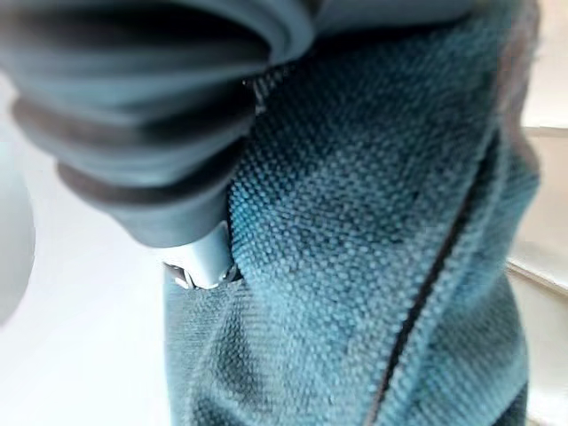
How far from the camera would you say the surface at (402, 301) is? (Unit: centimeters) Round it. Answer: 7
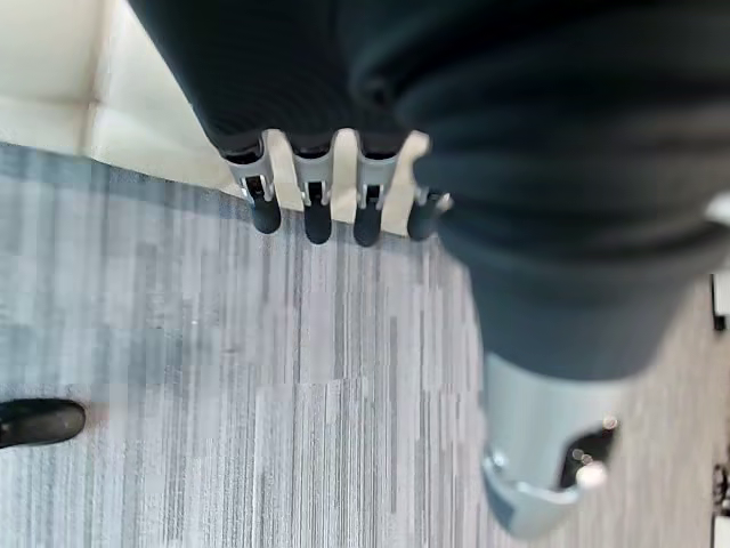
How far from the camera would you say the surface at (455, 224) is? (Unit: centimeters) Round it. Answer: 7
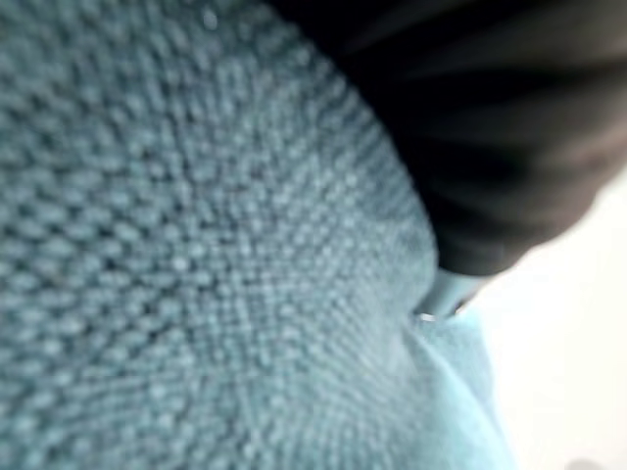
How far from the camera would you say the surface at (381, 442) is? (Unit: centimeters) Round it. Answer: 7
